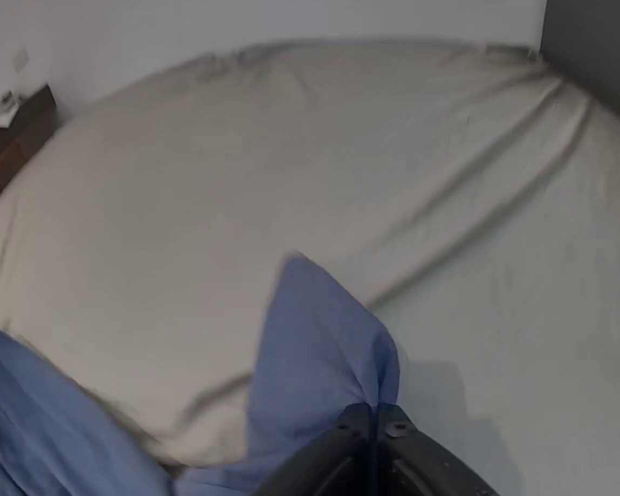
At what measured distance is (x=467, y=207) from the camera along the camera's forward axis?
285 millimetres

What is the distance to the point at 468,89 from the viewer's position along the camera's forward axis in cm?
50.8

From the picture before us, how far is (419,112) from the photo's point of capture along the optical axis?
0.444m

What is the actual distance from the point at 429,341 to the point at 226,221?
0.242 m

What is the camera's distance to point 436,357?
195mm

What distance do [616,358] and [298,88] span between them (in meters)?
0.681

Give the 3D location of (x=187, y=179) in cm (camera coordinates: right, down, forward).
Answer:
(-17.8, -9.7, 41.8)

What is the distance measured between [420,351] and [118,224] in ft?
1.354

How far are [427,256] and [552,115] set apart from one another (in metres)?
0.456

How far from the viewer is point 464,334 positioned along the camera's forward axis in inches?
7.91

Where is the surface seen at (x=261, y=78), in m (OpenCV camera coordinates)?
(-0.141, -0.425, 0.707)

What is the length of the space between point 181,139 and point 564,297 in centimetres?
61.8

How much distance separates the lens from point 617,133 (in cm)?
36.6

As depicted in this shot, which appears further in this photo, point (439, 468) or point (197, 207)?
point (197, 207)

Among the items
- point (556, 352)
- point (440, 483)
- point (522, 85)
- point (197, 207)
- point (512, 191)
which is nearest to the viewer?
point (440, 483)

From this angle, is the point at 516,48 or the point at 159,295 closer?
the point at 159,295

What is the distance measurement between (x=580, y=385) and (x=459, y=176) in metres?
0.256

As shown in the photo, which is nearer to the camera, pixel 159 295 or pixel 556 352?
pixel 556 352

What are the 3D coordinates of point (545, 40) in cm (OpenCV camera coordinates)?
(74.3, -75.4, 67.6)

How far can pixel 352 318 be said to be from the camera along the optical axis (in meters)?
0.179

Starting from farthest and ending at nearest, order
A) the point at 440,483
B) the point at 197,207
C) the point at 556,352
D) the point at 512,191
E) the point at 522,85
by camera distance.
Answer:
1. the point at 522,85
2. the point at 197,207
3. the point at 512,191
4. the point at 556,352
5. the point at 440,483

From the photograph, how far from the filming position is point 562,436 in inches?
5.09

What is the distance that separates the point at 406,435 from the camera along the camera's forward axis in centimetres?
7.4
